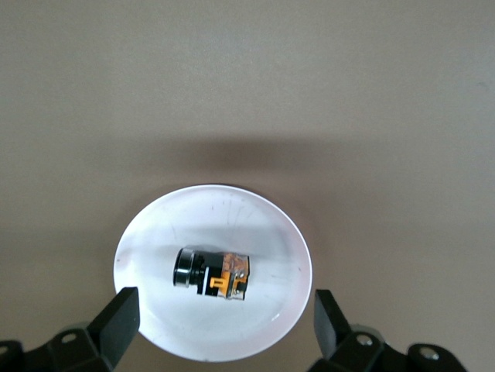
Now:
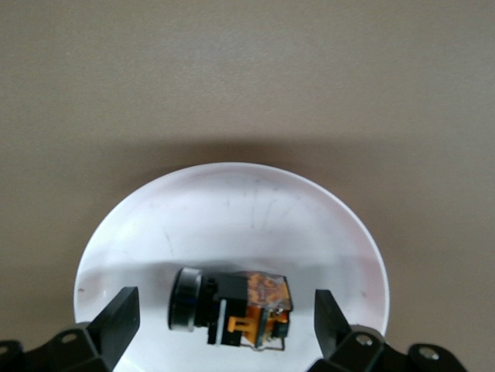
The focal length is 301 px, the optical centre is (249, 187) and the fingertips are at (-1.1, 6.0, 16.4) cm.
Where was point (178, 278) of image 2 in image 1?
[179, 254]
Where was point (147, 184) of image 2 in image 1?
[162, 197]
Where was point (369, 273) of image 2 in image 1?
[303, 257]
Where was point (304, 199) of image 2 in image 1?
[261, 207]
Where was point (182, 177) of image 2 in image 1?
[183, 192]
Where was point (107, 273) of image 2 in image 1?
[133, 251]
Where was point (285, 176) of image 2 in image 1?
[250, 194]
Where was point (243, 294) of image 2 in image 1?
[219, 264]
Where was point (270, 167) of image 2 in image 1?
[239, 188]
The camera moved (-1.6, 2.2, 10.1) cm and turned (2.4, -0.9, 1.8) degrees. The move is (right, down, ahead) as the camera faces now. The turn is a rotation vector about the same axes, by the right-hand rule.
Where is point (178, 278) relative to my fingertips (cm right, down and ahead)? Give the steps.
In image 1: (179, 254)
Lens distortion: small
Without the rotation = (179, 254) rotated by (-2.4, 0.9, -1.8) degrees = (186, 269)
Disparity in y = 269 - 278 = -9 px, too small to triangulate
Depth by eye ~ 17.2 cm
Right of the camera = (x - centre x) * depth / focal length = (178 - 249) * 17.2 / 301 = -4.1 cm
Down from the camera = (y - centre y) * depth / focal length = (278 - 187) * 17.2 / 301 = 5.2 cm
From the fingertips = (right, down, depth) - fingertips = (-4.1, 5.2, 17.2) - (-1.1, 6.0, 16.4) = (-3.0, -0.8, 0.8) cm
Between the fingers? maybe
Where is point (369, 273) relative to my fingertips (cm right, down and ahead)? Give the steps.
In image 1: (303, 257)
Lens distortion: small
Without the rotation = (303, 257) rotated by (-2.4, 0.9, -1.8) degrees = (311, 269)
Disparity in x = 311 - 369 = -58 px
Pixels from centre = 311 - 249 = 62 px
Depth = (focal length * move right - pixels from centre * move ahead) / disparity = (301 * (-1.6) - 62 * 10.1) / (-58) = (-481.6 - 626.2) / (-58) = -1107.8 / (-58) = 19.1 cm
Right of the camera = (x - centre x) * depth / focal length = (369 - 249) * 19.1 / 301 = 7.6 cm
Down from the camera = (y - centre y) * depth / focal length = (273 - 187) * 19.1 / 301 = 5.5 cm
From the fingertips = (right, down, depth) - fingertips = (7.6, 5.5, 19.1) - (-1.1, 6.0, 16.4) = (8.7, -0.5, 2.7) cm
Between the fingers? no
